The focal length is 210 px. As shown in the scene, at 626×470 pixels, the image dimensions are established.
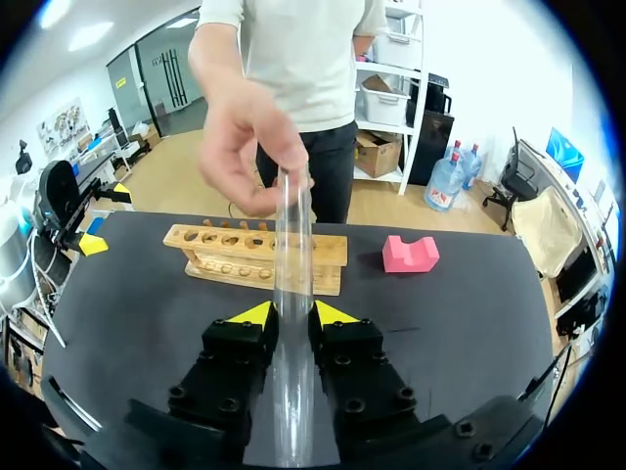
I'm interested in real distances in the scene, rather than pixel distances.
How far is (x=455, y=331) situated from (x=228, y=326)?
0.302m

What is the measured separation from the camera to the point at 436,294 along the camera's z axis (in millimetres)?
250

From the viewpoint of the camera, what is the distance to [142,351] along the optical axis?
20.2 cm

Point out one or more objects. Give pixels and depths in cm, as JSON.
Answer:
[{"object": "test tube", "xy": [292, 255], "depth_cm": 10.3}]

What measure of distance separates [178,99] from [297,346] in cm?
410.0

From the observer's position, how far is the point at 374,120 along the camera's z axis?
1.164 metres

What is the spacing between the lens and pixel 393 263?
269 mm

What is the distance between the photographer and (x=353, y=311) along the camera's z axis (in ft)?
0.820

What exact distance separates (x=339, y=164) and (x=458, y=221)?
1340 mm

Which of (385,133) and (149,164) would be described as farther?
(149,164)

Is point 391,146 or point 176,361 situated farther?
point 391,146

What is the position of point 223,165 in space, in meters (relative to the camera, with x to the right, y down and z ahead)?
(-0.059, -0.048, 0.146)

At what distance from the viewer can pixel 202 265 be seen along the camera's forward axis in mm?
292

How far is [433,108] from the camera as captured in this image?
118.5 centimetres

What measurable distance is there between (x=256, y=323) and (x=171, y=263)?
311 millimetres

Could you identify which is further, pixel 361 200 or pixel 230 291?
pixel 361 200

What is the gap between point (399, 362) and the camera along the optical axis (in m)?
0.195

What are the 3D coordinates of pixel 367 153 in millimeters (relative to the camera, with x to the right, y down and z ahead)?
(480, -535, 1357)
